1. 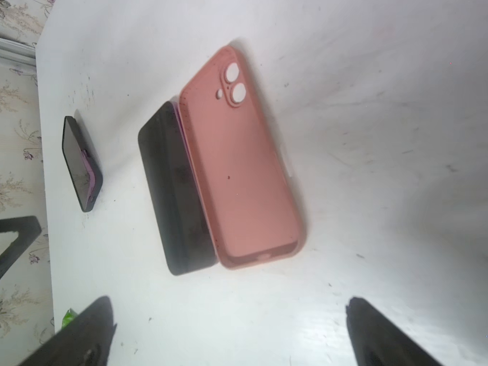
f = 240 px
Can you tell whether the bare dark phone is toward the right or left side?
Left.

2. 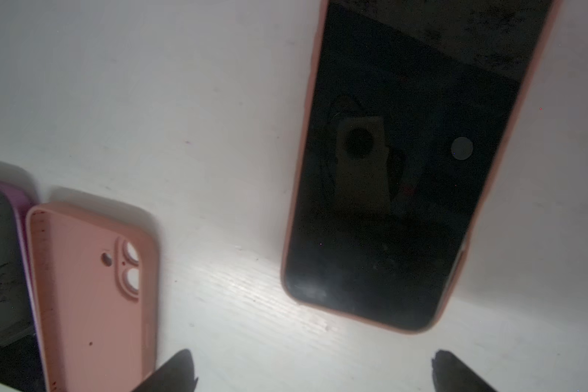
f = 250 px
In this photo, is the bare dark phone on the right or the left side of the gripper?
Right.

